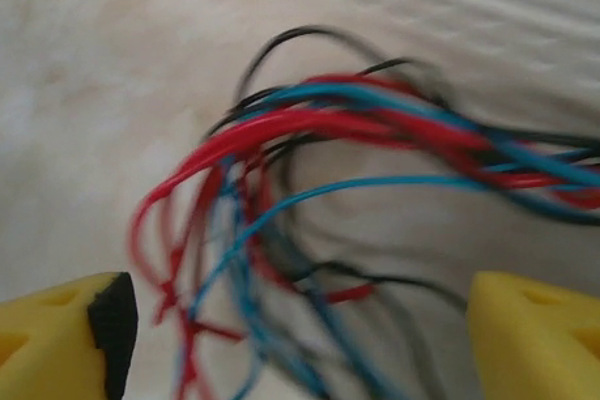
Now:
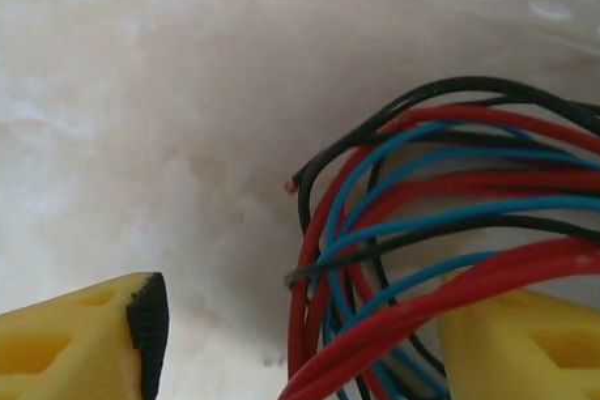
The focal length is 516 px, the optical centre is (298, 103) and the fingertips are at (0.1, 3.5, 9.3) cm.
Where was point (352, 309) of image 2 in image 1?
[248, 222]
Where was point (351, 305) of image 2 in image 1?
[248, 219]
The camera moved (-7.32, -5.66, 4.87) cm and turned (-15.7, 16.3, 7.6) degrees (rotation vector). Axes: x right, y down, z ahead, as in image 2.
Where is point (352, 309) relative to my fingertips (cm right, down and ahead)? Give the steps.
Match in image 1: (248, 222)
Lens distortion: small
Without the rotation = (248, 222) rotated by (15.7, -16.3, -7.6) degrees = (102, 97)
Disparity in x = 102 - 352 = -250 px
Pixels from centre = 102 - 298 = -196 px
Depth = (focal length · move right - pixels from centre · move ahead) / disparity = (516 · (-7.32) - (-196) · 4.87) / (-250) = (-3777.12 - (-954.52)) / (-250) = -2822.6 / (-250) = 11.3 cm
Right of the camera = (x - centre x) · depth / focal length = (352 - 298) · 11.3 / 516 = 1.2 cm
Down from the camera = (y - centre y) · depth / focal length = (309 - 103) · 11.3 / 516 = 4.5 cm
From the fingertips = (right, down, depth) - fingertips = (1.2, 4.5, 11.3) - (0.1, 3.5, 9.3) = (1.1, 1.0, 2.0) cm
Between the fingers? maybe
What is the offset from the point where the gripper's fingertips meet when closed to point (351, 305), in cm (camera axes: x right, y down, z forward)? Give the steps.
Match in image 1: (248, 219)
Lens distortion: small
Without the rotation = (248, 219) rotated by (15.7, -16.3, -7.6) degrees = (102, 94)
Disparity in x = 102 - 351 = -249 px
Pixels from centre = 102 - 298 = -196 px
Depth = (focal length · move right - pixels from centre · move ahead) / disparity = (516 · (-7.32) - (-196) · 4.87) / (-249) = (-3777.12 - (-954.52)) / (-249) = -2822.6 / (-249) = 11.3 cm
Right of the camera = (x - centre x) · depth / focal length = (351 - 298) · 11.3 / 516 = 1.2 cm
Down from the camera = (y - centre y) · depth / focal length = (305 - 103) · 11.3 / 516 = 4.4 cm
From the fingertips = (right, down, depth) - fingertips = (1.2, 4.4, 11.3) - (0.1, 3.5, 9.3) = (1.1, 0.9, 2.0) cm
Between the fingers? maybe
